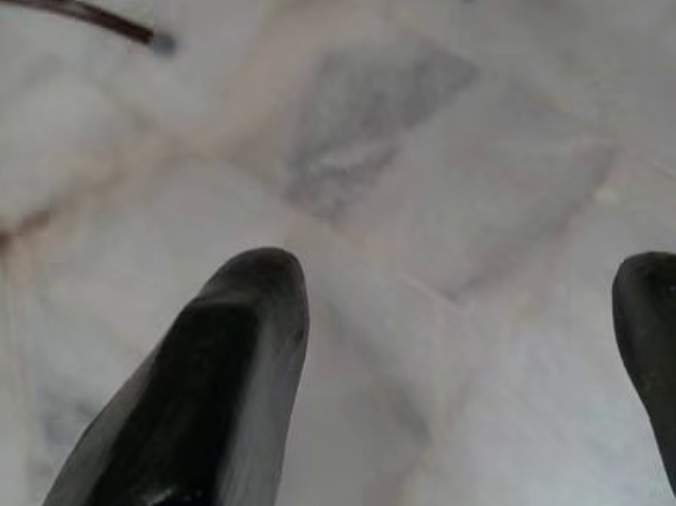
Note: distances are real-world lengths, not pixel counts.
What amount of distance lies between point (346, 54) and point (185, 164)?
0.234 metres

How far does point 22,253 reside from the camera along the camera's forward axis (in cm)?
80.2

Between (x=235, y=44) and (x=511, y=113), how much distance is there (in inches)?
13.78

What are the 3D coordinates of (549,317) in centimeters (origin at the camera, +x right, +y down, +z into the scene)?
(21.2, 6.5, 65.5)

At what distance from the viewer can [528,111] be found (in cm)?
72.1

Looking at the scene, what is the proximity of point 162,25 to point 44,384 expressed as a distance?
0.456 m

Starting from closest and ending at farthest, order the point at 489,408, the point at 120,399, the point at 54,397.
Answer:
the point at 120,399 < the point at 489,408 < the point at 54,397

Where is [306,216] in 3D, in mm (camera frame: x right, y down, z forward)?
(-35, -41, 734)

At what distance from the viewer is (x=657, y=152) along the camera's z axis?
685 millimetres

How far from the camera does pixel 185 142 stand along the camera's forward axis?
0.797m

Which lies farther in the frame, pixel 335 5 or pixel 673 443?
pixel 335 5

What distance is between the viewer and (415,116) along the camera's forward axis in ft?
2.437

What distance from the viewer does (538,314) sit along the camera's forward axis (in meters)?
0.657

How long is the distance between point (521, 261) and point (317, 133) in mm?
274

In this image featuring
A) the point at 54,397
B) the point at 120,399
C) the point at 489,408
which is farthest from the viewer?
the point at 54,397

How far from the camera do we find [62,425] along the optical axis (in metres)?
0.728

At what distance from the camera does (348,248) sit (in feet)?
2.334

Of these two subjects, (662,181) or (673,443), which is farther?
(662,181)

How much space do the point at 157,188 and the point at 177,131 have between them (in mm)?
75

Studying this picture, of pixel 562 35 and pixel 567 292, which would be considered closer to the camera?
pixel 567 292

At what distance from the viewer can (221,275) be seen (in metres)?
0.085

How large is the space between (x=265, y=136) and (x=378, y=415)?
0.345 m

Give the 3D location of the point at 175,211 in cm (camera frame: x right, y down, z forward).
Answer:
(-18.9, -4.9, 77.7)
